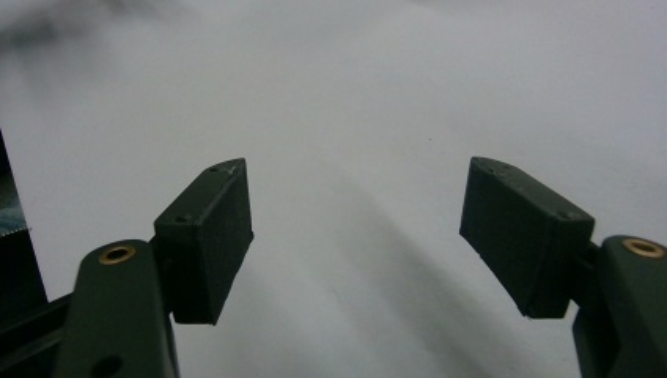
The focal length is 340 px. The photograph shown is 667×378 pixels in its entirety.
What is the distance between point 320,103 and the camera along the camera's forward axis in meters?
0.200

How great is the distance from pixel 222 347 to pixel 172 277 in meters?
0.075

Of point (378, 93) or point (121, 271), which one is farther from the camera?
point (378, 93)

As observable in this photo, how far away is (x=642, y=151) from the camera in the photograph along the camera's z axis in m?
0.141

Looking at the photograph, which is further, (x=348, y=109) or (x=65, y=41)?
(x=65, y=41)

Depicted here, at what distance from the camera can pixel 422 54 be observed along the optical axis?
0.205 metres

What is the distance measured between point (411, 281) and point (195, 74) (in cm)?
20.4

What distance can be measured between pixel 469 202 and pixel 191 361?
11.9cm

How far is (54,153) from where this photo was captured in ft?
0.743

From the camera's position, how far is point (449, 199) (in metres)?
0.148

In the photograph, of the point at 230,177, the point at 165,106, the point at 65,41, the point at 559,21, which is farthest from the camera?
the point at 65,41

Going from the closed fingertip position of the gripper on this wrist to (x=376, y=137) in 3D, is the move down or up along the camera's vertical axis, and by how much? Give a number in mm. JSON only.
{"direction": "up", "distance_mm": 33}

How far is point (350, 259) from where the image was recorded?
14.3 centimetres

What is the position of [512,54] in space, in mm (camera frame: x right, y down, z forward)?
(100, -75, 189)

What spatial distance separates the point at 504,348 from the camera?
0.113 meters

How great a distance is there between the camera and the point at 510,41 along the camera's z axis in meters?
0.195

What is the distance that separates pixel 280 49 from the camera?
237 mm

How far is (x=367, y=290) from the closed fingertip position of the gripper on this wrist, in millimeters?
40

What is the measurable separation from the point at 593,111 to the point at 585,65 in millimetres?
33

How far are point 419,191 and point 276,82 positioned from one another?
0.395ft

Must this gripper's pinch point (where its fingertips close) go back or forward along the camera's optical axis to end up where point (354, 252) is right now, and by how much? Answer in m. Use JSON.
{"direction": "forward", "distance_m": 0.032}

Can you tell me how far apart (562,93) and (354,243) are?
127mm

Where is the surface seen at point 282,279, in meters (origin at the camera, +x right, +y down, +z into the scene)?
(-0.021, 0.038, 0.144)

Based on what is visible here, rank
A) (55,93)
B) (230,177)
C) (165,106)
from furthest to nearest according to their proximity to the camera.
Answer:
(55,93)
(165,106)
(230,177)

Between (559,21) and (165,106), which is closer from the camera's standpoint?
(559,21)

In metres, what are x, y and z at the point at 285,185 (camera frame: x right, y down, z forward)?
(-0.024, -0.002, 0.172)

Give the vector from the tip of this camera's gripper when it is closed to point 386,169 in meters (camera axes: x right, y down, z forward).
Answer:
(0.017, -0.016, 0.052)
